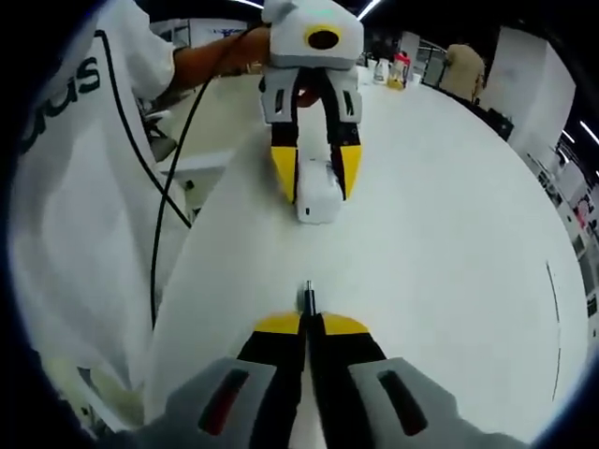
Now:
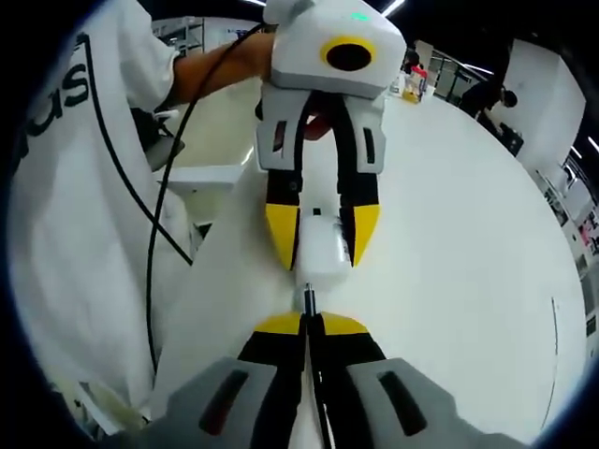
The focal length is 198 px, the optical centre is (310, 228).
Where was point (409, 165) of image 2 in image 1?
[393, 139]
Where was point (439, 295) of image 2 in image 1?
[429, 242]
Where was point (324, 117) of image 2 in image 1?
[312, 89]
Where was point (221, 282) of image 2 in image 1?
[225, 236]
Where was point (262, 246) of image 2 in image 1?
[262, 203]
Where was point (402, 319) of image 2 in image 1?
[396, 261]
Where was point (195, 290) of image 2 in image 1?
[201, 245]
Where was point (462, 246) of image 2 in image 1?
[448, 204]
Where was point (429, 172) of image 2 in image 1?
[412, 145]
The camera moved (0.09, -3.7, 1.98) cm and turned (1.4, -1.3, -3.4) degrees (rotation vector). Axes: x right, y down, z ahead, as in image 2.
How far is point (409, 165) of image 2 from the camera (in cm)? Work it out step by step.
In image 1: (393, 139)
Lens distortion: too large to triangulate
Depth by eye ~ 28.0 cm
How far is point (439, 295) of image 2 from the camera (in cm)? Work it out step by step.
In image 1: (429, 242)
Lens distortion: too large to triangulate
Depth by eye ~ 14.9 cm
